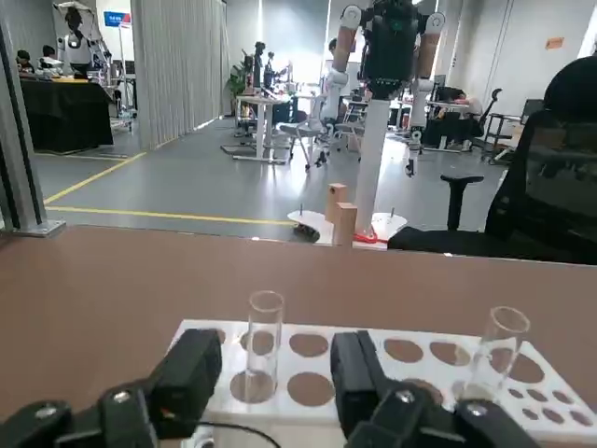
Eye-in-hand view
What distance is pixel column 146, row 35 from the camera at in m? About 4.16 metres.
What distance is pixel column 268, row 116 from the camera at in m? About 4.85 metres.
What distance is pixel column 185, row 119 from the camera at in m? About 5.66 metres.
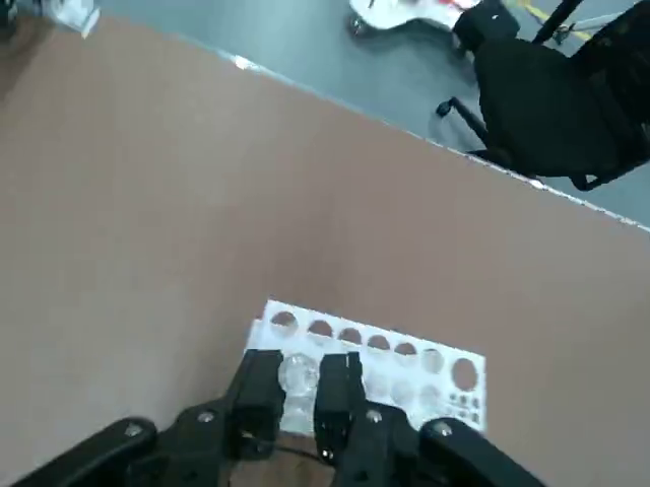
What distance is the rack at column 405, row 355 from the camera at in m? About 0.36 metres.
What distance is the black chair at column 568, row 91 from the camera at in m? About 1.31 metres.
What distance is pixel column 89, row 334 from the camera at in m? About 0.37 metres.
